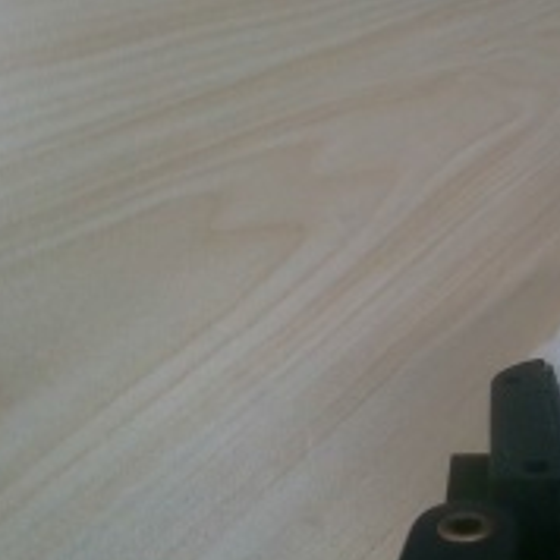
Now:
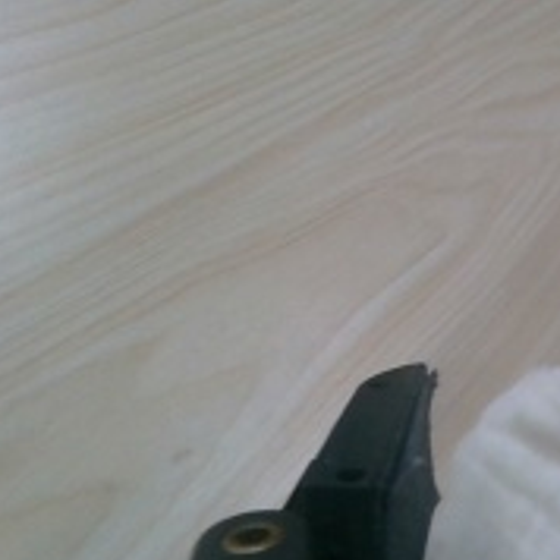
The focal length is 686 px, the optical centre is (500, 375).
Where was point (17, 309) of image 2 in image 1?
[216, 103]
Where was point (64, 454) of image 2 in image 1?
[263, 202]
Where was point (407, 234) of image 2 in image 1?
[490, 108]
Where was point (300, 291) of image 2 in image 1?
[416, 130]
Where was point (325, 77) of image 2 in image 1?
out of view
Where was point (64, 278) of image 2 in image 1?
[246, 89]
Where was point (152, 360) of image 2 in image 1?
[316, 155]
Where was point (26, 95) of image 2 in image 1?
out of view
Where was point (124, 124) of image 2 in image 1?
out of view
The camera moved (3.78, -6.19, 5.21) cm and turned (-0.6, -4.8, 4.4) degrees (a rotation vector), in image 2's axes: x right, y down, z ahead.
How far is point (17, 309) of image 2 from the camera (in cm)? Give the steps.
Match in image 1: (216, 103)
Lens distortion: too large to triangulate
Depth ≈ 15.6 cm
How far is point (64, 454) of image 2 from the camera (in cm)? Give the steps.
Match in image 1: (263, 202)
Lens distortion: small
Corrected for the turn = (263, 202) rotated by (0.6, 4.8, -4.4) degrees = (313, 215)
Shift in x = 313 - 64 = 249 px
Pixels from centre = 313 - 500 = -187 px
Depth = (focal length * move right - pixels from centre * move ahead) / shift = (686 * 3.78 - (-187) * 5.21) / 249 = (2593.08 - (-974.27)) / 249 = 3567.35 / 249 = 14.3 cm
